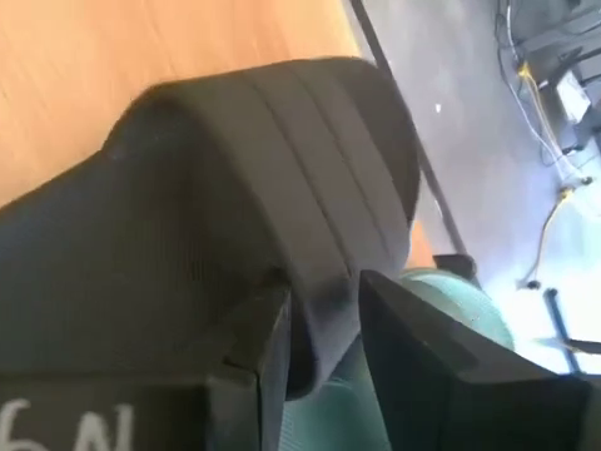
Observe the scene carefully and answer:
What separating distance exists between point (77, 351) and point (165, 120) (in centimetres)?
6.9

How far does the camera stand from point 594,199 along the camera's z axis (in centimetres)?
306.3

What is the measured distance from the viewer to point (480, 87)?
2335 millimetres

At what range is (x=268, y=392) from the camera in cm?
6.4

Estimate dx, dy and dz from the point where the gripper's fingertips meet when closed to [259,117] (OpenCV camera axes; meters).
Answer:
(-0.019, -0.048, 0.002)

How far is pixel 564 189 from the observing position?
2.848 meters

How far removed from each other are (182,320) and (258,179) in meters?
0.051

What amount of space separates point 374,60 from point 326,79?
185.9 centimetres

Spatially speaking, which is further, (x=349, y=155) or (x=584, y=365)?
(x=584, y=365)

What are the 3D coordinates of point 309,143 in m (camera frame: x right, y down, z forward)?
(0.003, -0.024, 0.118)

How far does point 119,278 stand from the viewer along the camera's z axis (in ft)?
0.377

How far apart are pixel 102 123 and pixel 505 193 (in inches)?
100.65

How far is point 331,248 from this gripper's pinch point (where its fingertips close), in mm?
13

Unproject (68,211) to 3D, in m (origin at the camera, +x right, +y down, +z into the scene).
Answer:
(-0.064, -0.004, 0.111)

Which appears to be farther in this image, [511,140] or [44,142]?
[511,140]

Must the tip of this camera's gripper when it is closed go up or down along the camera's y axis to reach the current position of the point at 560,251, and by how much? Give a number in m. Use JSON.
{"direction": "down", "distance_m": 0.151}

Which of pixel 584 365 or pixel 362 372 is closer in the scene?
pixel 362 372

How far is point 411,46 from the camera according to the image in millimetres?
2001

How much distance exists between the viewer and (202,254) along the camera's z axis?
12.5 cm

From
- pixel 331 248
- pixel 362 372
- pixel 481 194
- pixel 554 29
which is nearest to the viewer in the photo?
pixel 331 248

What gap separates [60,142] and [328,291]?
9.8 centimetres

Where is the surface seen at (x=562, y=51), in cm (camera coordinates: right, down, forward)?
(175.9, -116.5, 276.7)

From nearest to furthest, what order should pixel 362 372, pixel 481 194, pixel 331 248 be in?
pixel 331 248 < pixel 362 372 < pixel 481 194

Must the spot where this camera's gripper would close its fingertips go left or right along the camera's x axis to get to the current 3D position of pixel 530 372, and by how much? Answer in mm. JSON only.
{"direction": "right", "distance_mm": 25}

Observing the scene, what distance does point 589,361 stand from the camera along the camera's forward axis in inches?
105.83

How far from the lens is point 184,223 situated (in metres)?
0.124

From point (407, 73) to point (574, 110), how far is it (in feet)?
5.262
